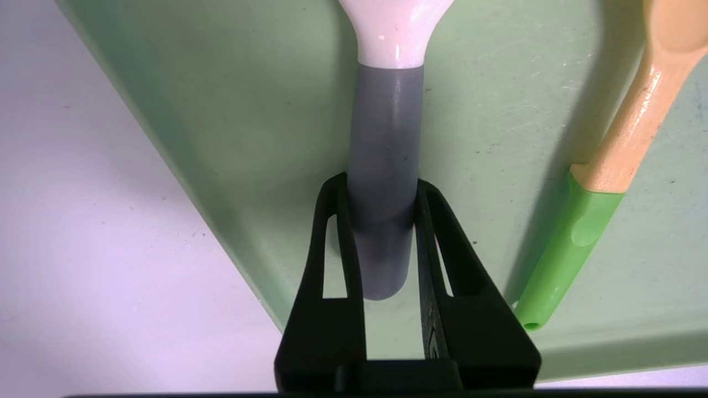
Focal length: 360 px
Give me the depth of the spot at pixel (396, 64). I need it in centimetres. Answer in a sentence.

Its depth is about 10.3 cm.

how far away is the peeler at (384, 161) from the camera in this shot
I need it in centimetres. Tell me briefly.

12.0 cm, roughly.

Depth reading at the spot at pixel (164, 241)? I need it in centimetres. Tell me briefly.

Roughly 15.0 cm.

